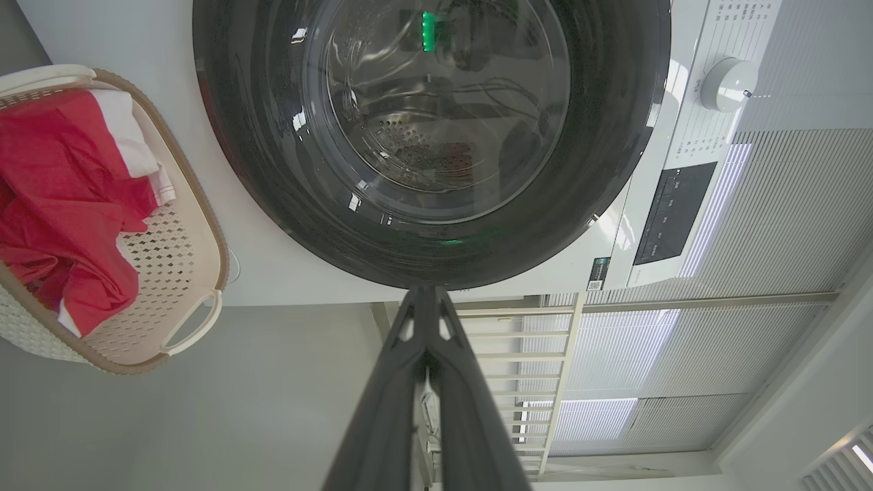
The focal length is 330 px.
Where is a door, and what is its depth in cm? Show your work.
Location: (614, 137)
Endpoints: (221, 144), (646, 144)
Apparent size = 646 - 221 = 425 px
Actual size ≈ 47.7 cm
Depth = focal length × actual size / apparent size = 330 × 47.7 / 425 = 37.0 cm
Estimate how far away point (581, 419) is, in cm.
268.9
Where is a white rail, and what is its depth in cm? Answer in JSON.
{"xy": [575, 329], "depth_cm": 190.3}
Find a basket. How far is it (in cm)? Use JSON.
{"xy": [197, 239], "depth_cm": 47.1}
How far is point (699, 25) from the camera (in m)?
0.329
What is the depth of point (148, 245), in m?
0.467
